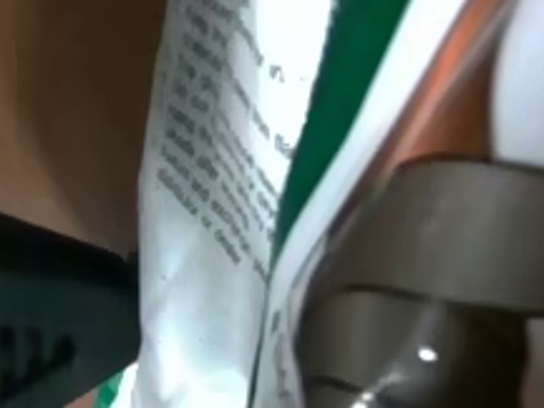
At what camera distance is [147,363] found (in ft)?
0.403

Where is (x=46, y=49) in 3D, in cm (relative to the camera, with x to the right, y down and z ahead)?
(-4.6, -3.1, 16.8)

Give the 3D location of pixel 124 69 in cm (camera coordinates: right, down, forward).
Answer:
(-2.6, -2.4, 14.6)

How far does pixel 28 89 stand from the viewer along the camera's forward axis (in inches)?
6.96

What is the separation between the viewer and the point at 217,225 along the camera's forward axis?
0.106 meters

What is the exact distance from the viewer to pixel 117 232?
0.154 metres

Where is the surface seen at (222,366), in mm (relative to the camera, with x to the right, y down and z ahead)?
(-7, 22, 107)

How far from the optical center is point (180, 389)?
0.114 meters

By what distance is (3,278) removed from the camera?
12.0 centimetres

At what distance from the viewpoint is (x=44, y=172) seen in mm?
176

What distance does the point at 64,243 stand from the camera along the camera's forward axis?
14.1 centimetres

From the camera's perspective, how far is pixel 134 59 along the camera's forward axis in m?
0.143
